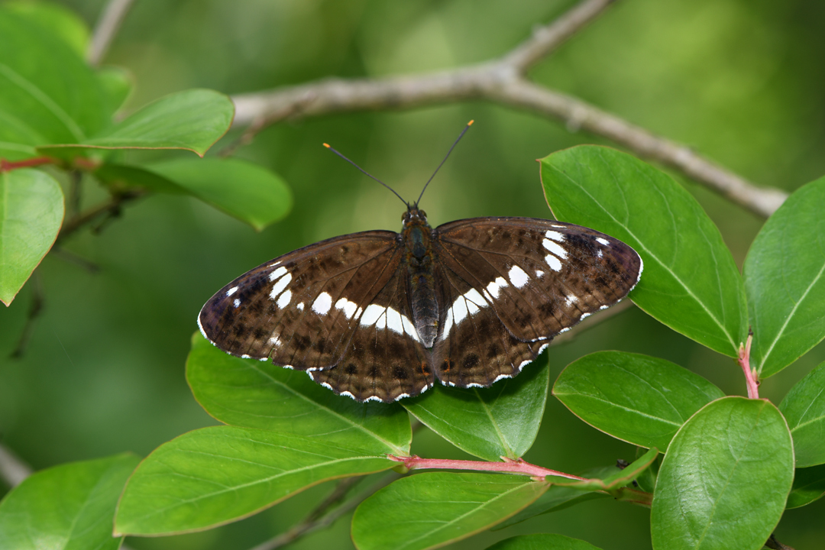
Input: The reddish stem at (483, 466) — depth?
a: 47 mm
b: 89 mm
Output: b: 89 mm
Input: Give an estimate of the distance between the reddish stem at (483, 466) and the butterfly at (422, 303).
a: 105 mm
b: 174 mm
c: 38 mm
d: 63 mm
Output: c: 38 mm
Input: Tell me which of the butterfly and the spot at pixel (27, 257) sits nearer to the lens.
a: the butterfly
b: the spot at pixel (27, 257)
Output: b: the spot at pixel (27, 257)
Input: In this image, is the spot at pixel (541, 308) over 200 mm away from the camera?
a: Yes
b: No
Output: b: No
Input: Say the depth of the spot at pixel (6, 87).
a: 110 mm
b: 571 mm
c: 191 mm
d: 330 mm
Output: a: 110 mm
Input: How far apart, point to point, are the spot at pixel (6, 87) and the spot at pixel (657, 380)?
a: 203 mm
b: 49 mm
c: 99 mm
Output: c: 99 mm
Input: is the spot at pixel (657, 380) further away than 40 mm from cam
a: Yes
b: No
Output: a: Yes
